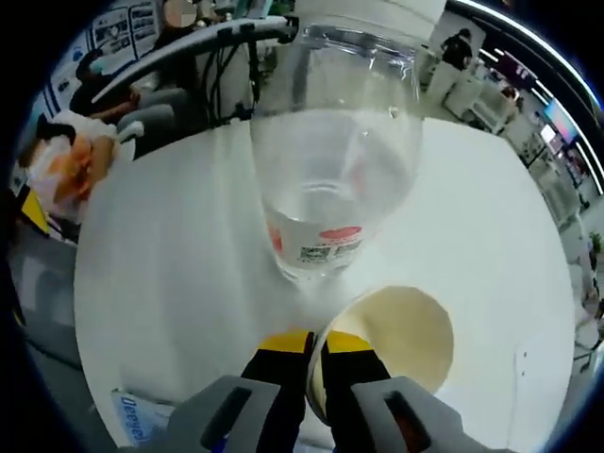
### I'd like to know how much farther point (444, 209) is than point (260, 327) from where the camera is.
7 cm.

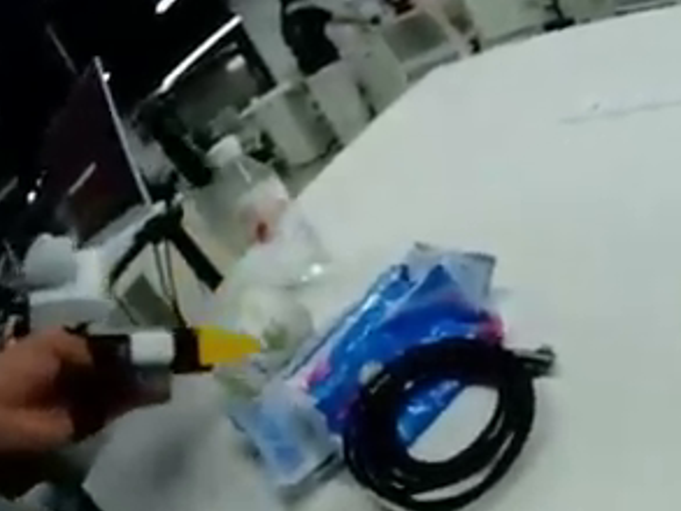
### I'd like to know how much farther point (565, 286) is than point (607, 479) from where the camera is.
12 cm.

